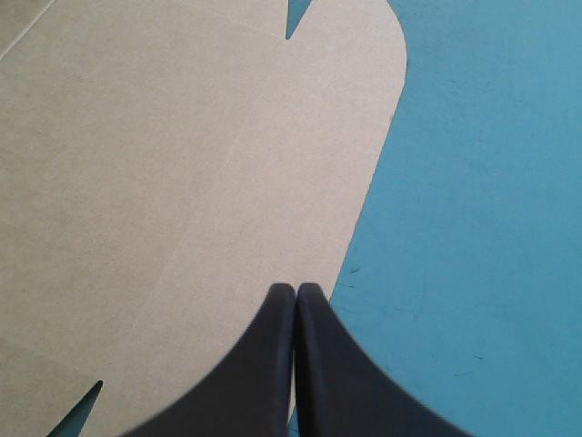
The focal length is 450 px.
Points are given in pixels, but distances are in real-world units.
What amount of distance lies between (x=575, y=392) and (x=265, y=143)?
24.8cm

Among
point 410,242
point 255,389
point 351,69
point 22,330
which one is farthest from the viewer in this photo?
point 351,69

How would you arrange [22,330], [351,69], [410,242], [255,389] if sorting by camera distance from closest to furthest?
[255,389] < [22,330] < [410,242] < [351,69]

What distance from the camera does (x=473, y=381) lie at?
0.265m

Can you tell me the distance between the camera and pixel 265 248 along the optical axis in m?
0.287

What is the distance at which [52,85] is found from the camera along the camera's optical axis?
1.066ft

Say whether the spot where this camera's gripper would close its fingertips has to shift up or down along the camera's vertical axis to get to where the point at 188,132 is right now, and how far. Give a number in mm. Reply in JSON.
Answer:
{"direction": "up", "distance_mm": 78}

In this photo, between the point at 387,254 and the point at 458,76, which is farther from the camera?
the point at 458,76

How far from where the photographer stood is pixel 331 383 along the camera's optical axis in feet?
0.243

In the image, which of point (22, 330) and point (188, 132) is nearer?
point (22, 330)

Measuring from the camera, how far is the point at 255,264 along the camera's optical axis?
0.925ft

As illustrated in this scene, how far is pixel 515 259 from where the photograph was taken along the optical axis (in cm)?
30.0

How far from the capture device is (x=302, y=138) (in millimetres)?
326

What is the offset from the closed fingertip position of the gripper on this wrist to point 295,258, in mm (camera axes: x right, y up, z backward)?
(2, -7, -164)

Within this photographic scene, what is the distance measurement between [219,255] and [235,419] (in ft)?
0.732

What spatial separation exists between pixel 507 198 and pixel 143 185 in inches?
9.93

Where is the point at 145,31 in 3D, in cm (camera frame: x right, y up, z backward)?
(-11.3, 13.0, -35.5)

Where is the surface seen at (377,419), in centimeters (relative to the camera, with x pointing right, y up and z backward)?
(1.2, -3.1, -6.3)

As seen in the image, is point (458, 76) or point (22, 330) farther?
point (458, 76)

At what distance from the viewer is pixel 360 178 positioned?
316mm

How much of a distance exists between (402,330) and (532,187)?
0.148 meters

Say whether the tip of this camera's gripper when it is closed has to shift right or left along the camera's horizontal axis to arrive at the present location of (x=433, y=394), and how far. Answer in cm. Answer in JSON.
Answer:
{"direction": "right", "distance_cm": 8.1}

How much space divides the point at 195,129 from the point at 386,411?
0.279 metres

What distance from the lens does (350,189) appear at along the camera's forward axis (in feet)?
1.022

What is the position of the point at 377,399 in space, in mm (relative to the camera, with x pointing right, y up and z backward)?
(13, -31, -69)

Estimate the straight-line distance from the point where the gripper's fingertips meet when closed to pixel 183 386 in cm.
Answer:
15.7

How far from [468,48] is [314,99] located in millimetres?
146
